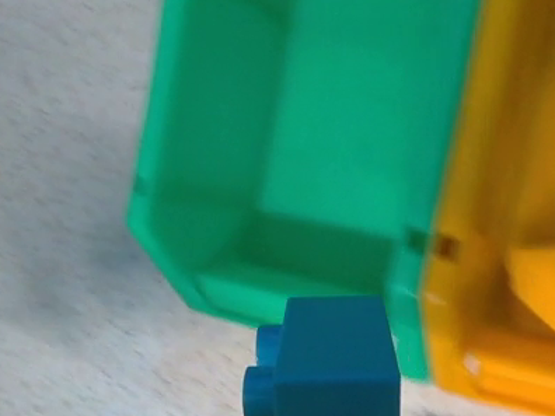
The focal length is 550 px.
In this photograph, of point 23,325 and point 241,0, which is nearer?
point 241,0

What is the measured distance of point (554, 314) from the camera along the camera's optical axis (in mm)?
185

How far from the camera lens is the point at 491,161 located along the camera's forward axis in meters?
0.162

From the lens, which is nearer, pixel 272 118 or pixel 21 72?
pixel 272 118

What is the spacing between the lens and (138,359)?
31.9 cm

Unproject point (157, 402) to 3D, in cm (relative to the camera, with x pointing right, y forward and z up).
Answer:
(-6.8, 31.0, -11.1)

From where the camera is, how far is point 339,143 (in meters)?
0.261

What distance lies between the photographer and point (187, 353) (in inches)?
11.86

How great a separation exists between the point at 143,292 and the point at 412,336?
0.610 feet

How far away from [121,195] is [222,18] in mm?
140

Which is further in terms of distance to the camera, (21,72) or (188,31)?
(21,72)

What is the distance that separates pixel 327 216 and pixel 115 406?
179 millimetres

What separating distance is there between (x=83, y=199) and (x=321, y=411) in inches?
11.95

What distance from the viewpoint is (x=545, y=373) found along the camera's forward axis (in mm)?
170

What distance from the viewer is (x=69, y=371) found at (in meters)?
0.348

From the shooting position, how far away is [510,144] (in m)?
0.191

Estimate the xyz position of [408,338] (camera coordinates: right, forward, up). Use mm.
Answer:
(45, 182, -45)

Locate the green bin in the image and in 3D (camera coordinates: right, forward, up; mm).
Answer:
[318, 137], at (20, 267, 33)
